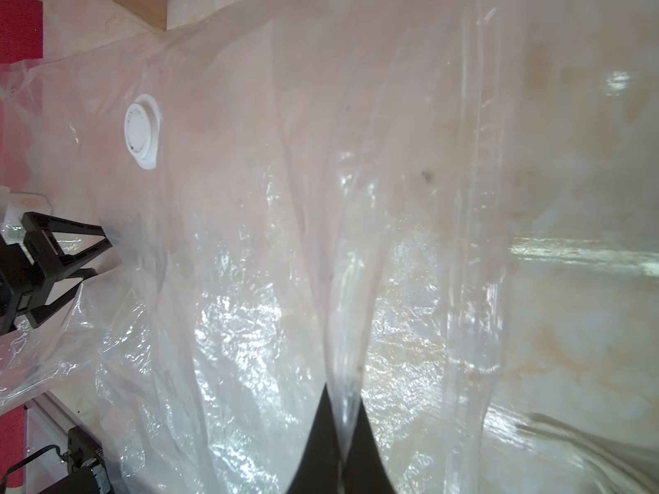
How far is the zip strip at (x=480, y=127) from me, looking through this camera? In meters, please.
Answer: 0.158 m
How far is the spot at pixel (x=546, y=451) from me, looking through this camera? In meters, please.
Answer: 0.150 m
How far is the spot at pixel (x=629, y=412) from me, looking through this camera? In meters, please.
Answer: 0.133 m
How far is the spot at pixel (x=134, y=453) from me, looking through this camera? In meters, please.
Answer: 0.356 m
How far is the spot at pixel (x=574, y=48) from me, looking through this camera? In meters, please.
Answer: 0.137 m
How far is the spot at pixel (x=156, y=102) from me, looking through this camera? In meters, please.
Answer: 0.307 m
